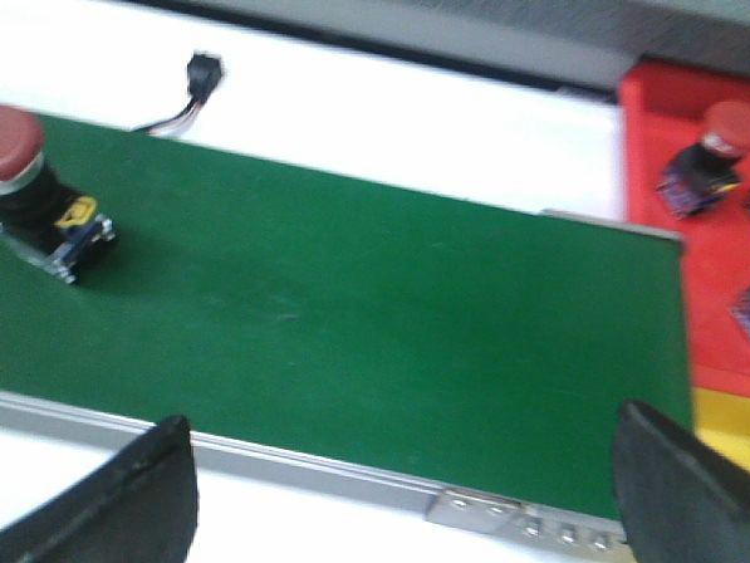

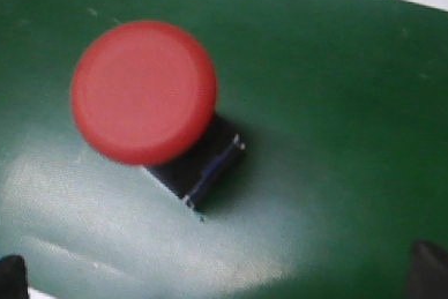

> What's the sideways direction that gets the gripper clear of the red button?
right
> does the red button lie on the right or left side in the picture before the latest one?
left
